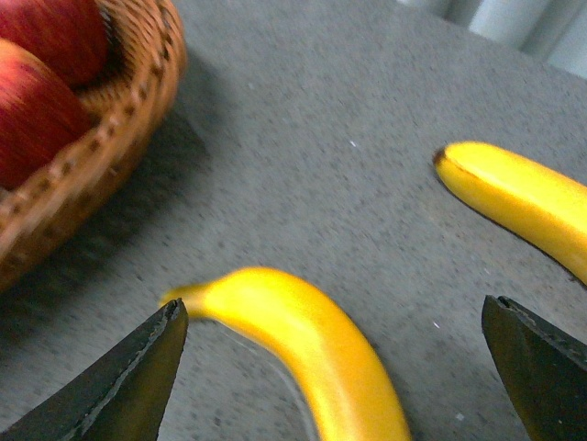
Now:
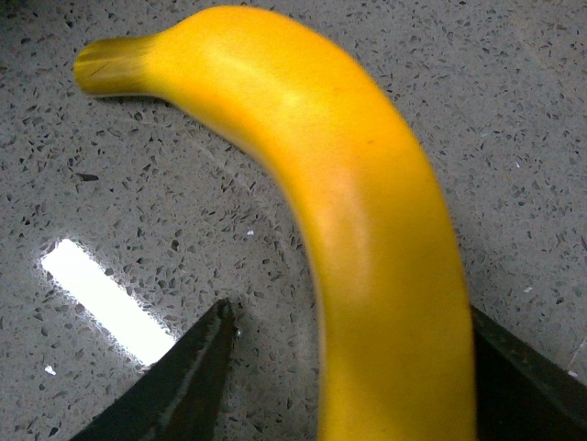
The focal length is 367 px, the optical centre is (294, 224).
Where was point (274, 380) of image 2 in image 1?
out of view
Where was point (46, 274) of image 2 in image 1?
out of view
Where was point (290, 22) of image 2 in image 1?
[288, 276]
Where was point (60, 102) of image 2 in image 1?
hidden
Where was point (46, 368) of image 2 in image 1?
out of view
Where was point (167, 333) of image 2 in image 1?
out of view
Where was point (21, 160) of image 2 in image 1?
hidden
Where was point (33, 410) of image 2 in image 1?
out of view
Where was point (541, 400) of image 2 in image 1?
on the gripper
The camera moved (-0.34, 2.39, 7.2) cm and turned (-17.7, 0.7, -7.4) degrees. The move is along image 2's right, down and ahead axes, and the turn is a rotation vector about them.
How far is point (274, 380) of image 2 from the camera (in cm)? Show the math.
In image 1: out of view, so can't triangulate
Estimated depth ≈ 10.6 cm
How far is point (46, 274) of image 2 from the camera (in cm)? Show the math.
In image 1: out of view, so can't triangulate
Estimated depth ≈ 10.6 cm
